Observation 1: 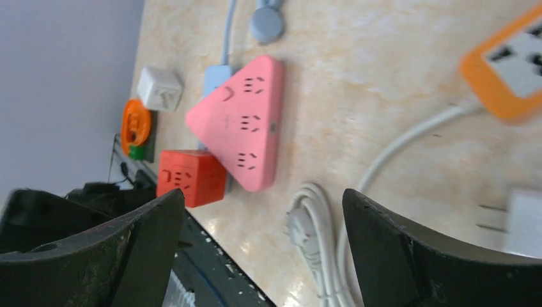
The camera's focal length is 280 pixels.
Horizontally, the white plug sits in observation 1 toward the left.
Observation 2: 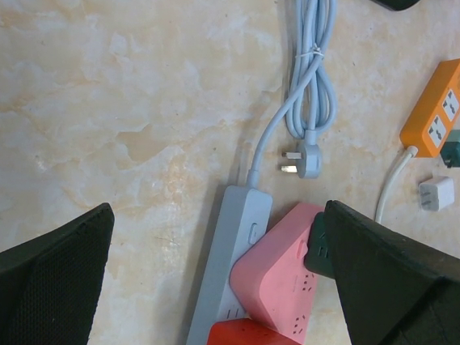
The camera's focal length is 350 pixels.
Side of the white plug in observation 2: right.
